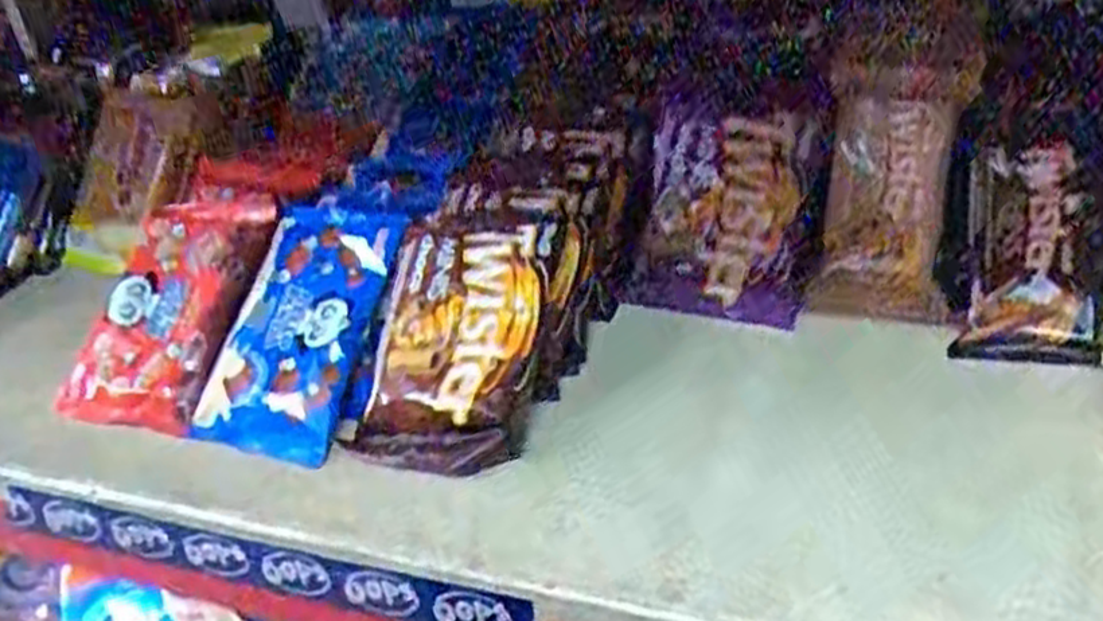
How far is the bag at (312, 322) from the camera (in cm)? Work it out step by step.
Opposite edges: (340, 208), (253, 453)
Actual size: about 14.4 cm
Size in the image = sqrt((340 - 253)^2 + (453 - 208)^2) = 260 px
Focal length: about 990 px
Depth = focal length * actual size / size in the image = 990 * 14.4 / 260 = 54.8 cm
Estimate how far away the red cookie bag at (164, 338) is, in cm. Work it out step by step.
Opposite edges: (56, 410), (275, 221)
Actual size: about 17.1 cm
Size in the image = sqrt((275 - 56)^2 + (410 - 221)^2) = 289 px
Depth = focal length * actual size / size in the image = 990 * 17.1 / 289 = 58.6 cm
